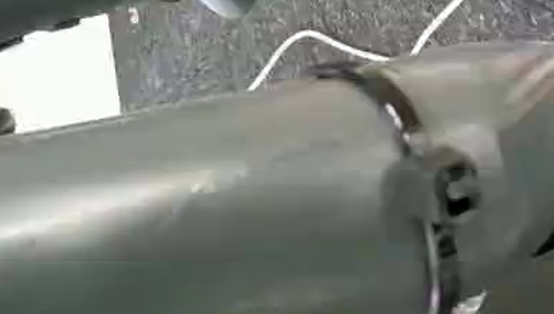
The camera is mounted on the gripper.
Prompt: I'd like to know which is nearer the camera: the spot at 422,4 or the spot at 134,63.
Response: The spot at 422,4.

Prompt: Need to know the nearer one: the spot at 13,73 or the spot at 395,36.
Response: The spot at 395,36.

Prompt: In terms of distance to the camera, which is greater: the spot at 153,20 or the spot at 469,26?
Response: The spot at 153,20.

